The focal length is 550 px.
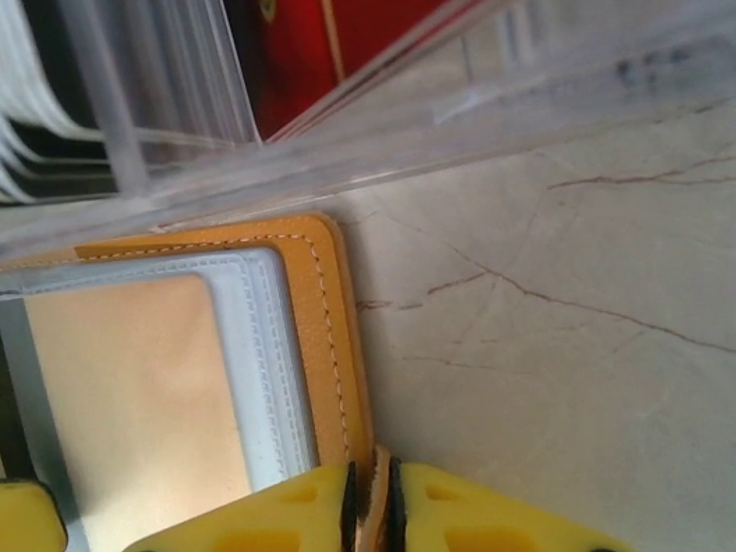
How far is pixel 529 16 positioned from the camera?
0.070m

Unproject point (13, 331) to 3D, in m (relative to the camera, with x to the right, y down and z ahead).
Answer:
(-0.071, 0.011, 0.107)

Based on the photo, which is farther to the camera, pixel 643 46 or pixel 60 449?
pixel 60 449

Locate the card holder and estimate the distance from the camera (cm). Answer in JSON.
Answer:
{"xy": [331, 325], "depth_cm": 8.9}

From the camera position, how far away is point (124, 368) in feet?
0.338

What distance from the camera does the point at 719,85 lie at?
6.5cm

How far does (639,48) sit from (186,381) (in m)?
0.088

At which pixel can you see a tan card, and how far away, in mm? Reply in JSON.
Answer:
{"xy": [131, 396], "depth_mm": 104}

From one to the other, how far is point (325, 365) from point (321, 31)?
52 millimetres

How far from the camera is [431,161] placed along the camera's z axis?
0.263 feet

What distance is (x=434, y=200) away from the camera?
0.267 ft

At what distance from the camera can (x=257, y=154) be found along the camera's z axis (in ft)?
0.295

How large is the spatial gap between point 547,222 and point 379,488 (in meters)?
0.049

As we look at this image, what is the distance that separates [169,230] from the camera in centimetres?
9.9

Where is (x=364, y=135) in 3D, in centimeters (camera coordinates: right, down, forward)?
(-0.1, -2.1, 8.3)

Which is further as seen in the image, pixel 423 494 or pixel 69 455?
pixel 69 455

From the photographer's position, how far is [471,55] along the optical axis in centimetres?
7.4

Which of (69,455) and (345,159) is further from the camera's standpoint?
(69,455)

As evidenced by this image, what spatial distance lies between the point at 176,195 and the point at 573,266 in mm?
68
